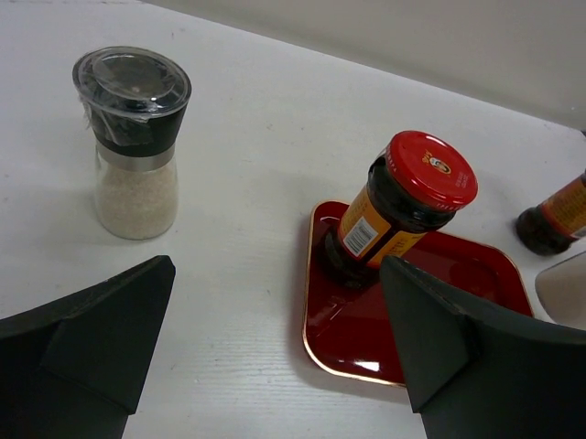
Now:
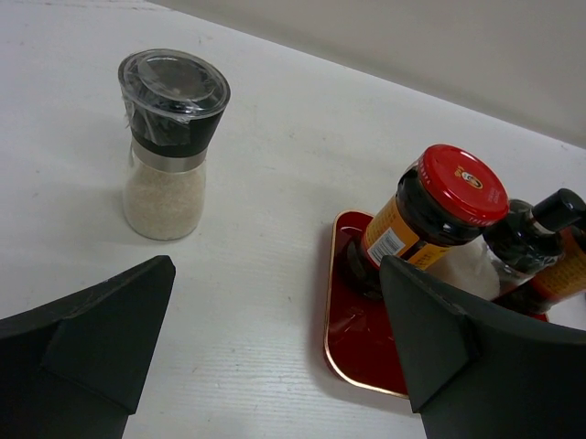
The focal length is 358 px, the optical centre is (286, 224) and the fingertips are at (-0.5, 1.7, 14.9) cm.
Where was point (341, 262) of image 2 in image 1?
[320, 252]
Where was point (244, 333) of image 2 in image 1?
[223, 328]
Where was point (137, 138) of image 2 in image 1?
[100, 139]
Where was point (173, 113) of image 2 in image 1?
[131, 113]
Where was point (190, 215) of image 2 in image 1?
[164, 213]
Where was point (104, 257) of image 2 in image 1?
[80, 259]
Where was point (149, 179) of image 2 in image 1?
[120, 179]
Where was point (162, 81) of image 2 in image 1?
[119, 81]
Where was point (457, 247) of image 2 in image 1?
[429, 233]
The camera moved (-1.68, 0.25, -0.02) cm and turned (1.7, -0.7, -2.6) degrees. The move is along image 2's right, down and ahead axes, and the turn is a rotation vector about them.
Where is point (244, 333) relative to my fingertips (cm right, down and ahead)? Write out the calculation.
Same point in image 1: (223, 328)
Lens distortion: small
Corrected for the turn = (223, 328) rotated by (-1.7, 0.7, 2.6) degrees = (222, 336)
Shift in x = 222 - 244 = -22 px
Pixels from centre = 222 - 286 = -64 px
Depth = (focal length × move right - pixels from centre × move ahead) / shift = (358 × (-1.68) - (-64) × (-0.02)) / (-22) = (-601.44 - 1.28) / (-22) = -602.72 / (-22) = 27.4 cm
Right of the camera = (x - centre x) × depth / focal length = (244 - 286) × 27.4 / 358 = -3.2 cm
Down from the camera = (y - centre y) × depth / focal length = (333 - 224) × 27.4 / 358 = 8.3 cm
Offset = (right, down, depth) - fingertips = (-3.2, 8.3, 27.4) - (-0.5, 1.7, 14.9) = (-2.7, 6.6, 12.5) cm
Between the fingers? no
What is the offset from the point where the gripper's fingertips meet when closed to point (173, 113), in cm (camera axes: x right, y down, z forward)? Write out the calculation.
Same point in image 1: (131, 113)
Lens distortion: small
Corrected for the turn = (131, 113) rotated by (-1.7, 0.7, 2.6) degrees = (142, 118)
Shift in x = 142 - 173 = -31 px
Pixels from centre = 142 - 286 = -144 px
Depth = (focal length × move right - pixels from centre × move ahead) / shift = (358 × (-1.68) - (-144) × (-0.02)) / (-31) = (-601.44 - 2.88) / (-31) = -604.32 / (-31) = 19.5 cm
Right of the camera = (x - centre x) × depth / focal length = (173 - 286) × 19.5 / 358 = -6.2 cm
Down from the camera = (y - centre y) × depth / focal length = (113 - 224) × 19.5 / 358 = -6.0 cm
Offset = (right, down, depth) - fingertips = (-6.2, -6.0, 19.5) - (-0.5, 1.7, 14.9) = (-5.7, -7.7, 4.6) cm
Between the fingers? no
